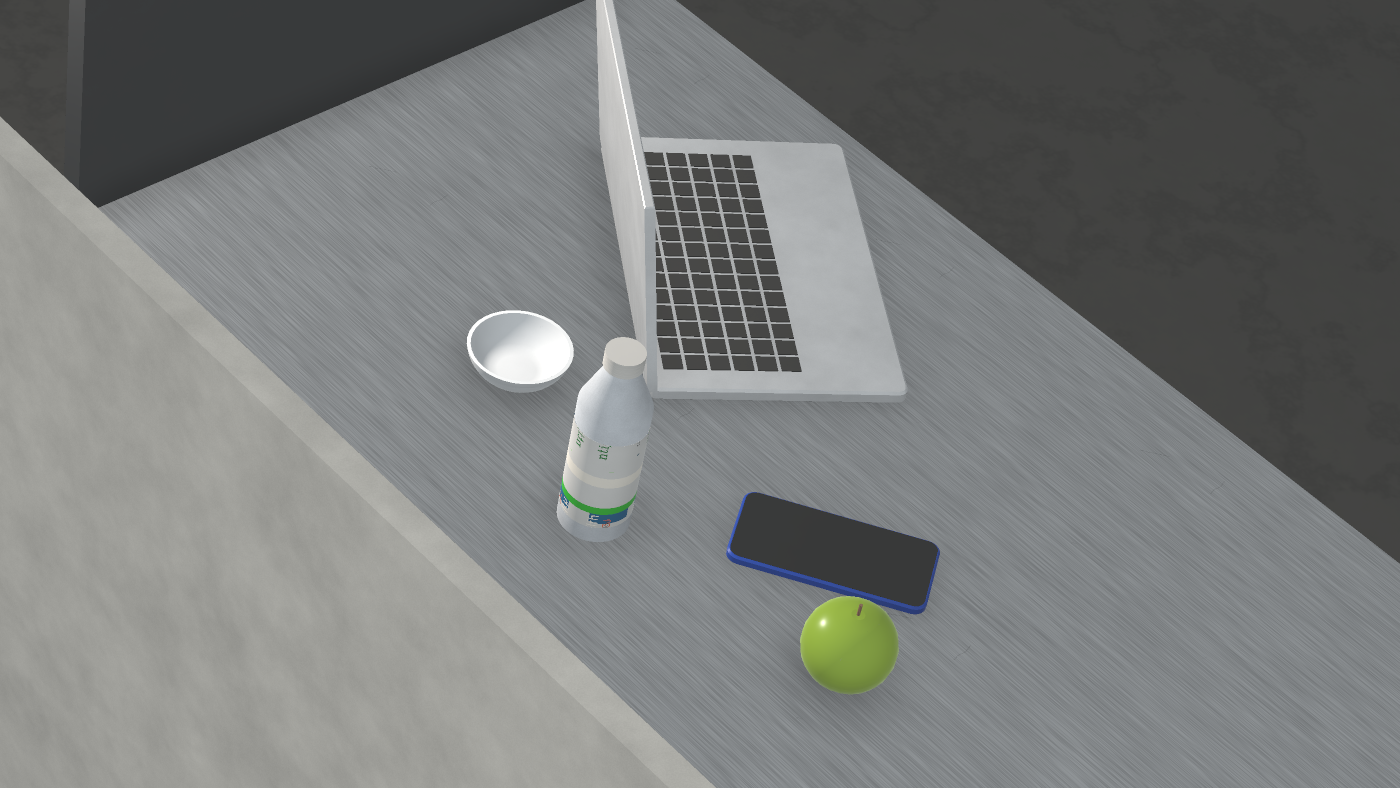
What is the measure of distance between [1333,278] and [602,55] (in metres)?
1.553

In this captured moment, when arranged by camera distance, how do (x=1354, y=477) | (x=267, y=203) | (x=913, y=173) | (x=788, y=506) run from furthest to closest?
(x=913, y=173), (x=1354, y=477), (x=267, y=203), (x=788, y=506)

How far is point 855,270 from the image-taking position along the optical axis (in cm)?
259.1

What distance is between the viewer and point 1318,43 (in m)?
4.205

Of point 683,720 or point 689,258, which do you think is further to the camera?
point 689,258

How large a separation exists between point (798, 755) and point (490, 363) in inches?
16.89

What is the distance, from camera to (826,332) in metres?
2.530

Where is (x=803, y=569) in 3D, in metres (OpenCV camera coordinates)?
(0.077, 0.130, 2.341)

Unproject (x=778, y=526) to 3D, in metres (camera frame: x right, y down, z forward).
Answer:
(0.059, 0.099, 2.369)

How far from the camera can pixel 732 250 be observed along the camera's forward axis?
2.583 metres

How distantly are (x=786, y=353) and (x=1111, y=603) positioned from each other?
33.0 cm

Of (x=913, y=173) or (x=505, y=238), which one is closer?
(x=505, y=238)

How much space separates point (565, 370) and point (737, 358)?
14.7cm

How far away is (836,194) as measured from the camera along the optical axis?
2658mm

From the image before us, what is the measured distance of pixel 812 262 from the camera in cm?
259.0

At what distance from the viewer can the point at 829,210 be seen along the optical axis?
2.642m

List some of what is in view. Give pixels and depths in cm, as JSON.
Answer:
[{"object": "laptop", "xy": [742, 260], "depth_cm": 257.6}, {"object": "bottle", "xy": [607, 446], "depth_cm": 227.1}]

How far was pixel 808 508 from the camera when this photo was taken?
2.388 m
